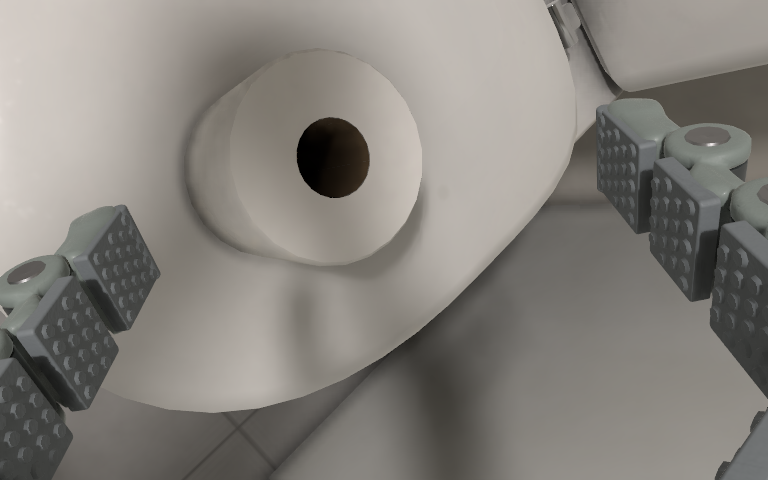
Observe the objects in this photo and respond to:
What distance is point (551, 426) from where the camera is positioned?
63.6 centimetres

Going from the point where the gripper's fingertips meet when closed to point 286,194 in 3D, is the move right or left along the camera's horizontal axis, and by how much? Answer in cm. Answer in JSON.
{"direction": "left", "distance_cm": 4.1}

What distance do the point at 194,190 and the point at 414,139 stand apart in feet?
0.417

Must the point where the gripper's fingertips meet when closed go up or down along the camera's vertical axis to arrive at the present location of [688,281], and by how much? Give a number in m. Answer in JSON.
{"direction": "down", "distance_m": 0.019}

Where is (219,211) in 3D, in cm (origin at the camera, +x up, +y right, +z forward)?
(1.5, -8.5, 30.4)

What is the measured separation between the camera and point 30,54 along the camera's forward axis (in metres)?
0.313

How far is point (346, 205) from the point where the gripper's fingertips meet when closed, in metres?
0.147

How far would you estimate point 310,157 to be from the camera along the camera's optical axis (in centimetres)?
36.5

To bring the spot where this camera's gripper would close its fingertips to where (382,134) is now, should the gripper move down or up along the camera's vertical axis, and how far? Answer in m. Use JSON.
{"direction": "up", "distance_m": 0.043}

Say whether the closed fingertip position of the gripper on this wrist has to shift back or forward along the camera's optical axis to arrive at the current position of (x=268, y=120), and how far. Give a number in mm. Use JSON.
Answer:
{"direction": "forward", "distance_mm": 125}

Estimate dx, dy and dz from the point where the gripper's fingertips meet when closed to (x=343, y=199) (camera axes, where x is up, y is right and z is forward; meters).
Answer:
(0.009, -0.015, 0.145)

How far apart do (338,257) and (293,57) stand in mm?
98

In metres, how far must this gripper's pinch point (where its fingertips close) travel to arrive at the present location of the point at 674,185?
0.072

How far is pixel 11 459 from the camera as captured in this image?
9.8cm

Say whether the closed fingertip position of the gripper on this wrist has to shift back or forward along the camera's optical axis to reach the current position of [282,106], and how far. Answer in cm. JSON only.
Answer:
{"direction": "forward", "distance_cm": 12.9}

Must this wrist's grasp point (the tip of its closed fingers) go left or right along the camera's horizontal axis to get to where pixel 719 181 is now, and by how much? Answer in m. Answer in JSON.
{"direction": "right", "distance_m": 0.063}

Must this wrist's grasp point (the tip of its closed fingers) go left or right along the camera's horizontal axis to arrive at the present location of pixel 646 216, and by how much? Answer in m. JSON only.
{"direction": "right", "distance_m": 0.062}

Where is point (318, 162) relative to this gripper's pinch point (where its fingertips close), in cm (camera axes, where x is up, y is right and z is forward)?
(3.5, -3.4, 20.7)

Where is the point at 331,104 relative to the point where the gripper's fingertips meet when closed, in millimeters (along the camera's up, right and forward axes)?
(55, -21, 141)

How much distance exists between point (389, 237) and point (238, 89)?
0.104 metres
